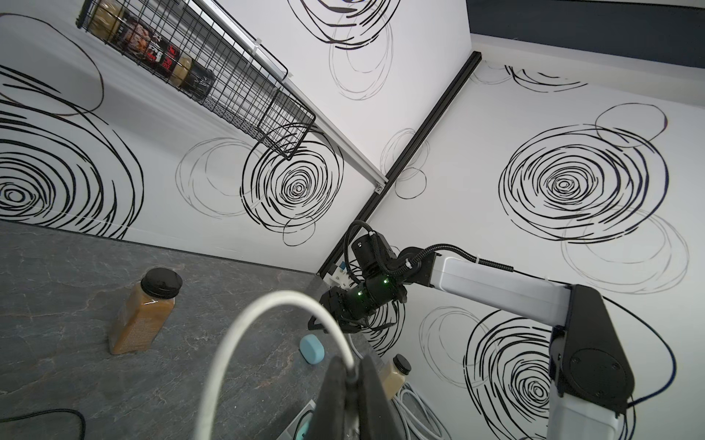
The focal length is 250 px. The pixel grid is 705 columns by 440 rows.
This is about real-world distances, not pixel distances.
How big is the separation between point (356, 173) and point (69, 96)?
64.0 centimetres

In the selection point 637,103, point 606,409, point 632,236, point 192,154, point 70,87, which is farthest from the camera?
point 637,103

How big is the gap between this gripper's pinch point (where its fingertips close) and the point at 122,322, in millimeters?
365

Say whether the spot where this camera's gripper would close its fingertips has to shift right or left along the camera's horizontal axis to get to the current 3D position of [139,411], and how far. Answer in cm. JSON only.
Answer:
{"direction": "left", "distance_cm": 24.5}

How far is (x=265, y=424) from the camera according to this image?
36.8cm

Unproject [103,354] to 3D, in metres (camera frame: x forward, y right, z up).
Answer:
(0.308, -0.308, -0.154)

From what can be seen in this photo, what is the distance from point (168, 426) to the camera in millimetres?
292

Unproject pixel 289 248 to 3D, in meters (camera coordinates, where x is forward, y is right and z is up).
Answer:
(0.819, -0.202, -0.081)

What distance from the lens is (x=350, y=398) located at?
79 millimetres

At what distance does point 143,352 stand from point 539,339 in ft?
2.609

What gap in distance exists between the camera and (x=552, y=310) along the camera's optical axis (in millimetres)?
360

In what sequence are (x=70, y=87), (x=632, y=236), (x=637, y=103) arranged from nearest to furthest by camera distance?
(x=70, y=87) → (x=632, y=236) → (x=637, y=103)

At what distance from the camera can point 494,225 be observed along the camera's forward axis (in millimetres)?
717

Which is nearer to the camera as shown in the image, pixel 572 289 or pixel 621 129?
pixel 572 289

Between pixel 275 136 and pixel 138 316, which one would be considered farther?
pixel 275 136

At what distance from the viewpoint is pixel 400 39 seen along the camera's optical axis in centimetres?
65.4

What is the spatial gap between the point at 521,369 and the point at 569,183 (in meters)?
0.461

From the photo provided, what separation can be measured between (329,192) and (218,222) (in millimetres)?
337

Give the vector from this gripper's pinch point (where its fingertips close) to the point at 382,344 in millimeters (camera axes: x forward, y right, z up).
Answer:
(708, 106, -321)

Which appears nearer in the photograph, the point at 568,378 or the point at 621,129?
the point at 568,378

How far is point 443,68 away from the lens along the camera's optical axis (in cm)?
81.5

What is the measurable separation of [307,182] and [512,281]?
0.552m

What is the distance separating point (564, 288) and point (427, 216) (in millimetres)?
490

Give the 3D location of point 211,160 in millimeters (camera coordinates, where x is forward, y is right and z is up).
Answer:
(543, -305, 129)

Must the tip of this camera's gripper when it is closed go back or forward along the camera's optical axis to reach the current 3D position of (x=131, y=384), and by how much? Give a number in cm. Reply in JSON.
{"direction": "forward", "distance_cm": 20.7}

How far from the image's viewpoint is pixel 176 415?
0.306m

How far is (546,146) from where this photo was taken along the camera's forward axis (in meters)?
0.697
